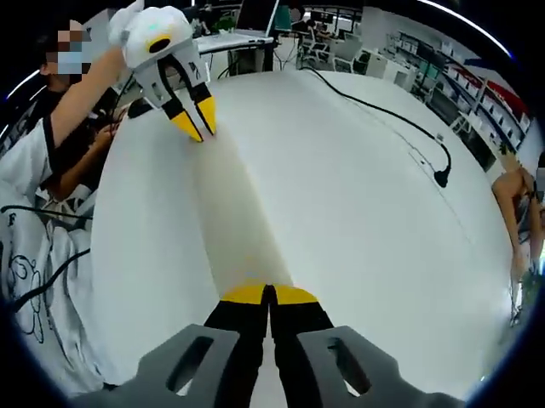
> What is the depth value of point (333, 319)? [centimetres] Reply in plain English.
Seen from the camera, point (333, 319) lies at a depth of 13.5 centimetres.
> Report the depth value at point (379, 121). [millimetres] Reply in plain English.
The distance between the lens and point (379, 121) is 324 millimetres.
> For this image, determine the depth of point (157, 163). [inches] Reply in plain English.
Measured from the camera, point (157, 163) is 9.1 inches away.
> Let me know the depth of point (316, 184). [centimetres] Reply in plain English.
Point (316, 184) lies at roughly 21.5 centimetres from the camera.
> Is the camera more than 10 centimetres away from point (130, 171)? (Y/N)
Y
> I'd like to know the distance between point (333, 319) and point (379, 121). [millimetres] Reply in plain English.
The real-world distance between point (333, 319) and point (379, 121) is approximately 401 millimetres.
